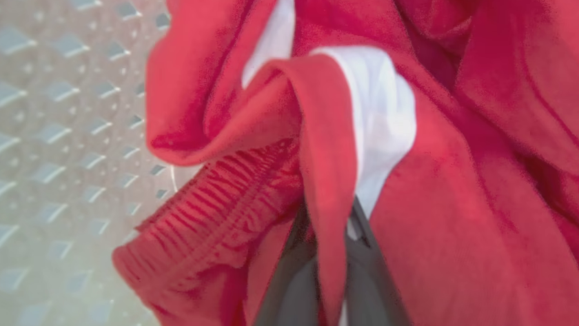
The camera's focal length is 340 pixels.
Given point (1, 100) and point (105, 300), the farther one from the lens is point (105, 300).
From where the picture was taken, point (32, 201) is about 0.115 metres away.
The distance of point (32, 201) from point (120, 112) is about 0.044 metres.
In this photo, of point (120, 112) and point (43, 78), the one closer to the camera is point (43, 78).
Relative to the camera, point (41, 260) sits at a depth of 0.114 metres.
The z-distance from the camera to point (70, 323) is 0.113 metres.
